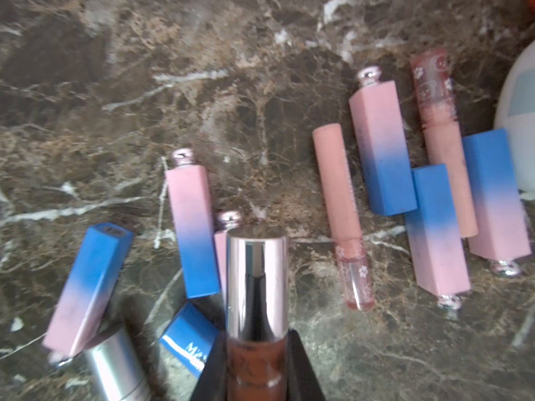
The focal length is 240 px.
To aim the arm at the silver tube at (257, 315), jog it 1 mm to the right and 18 mm up.
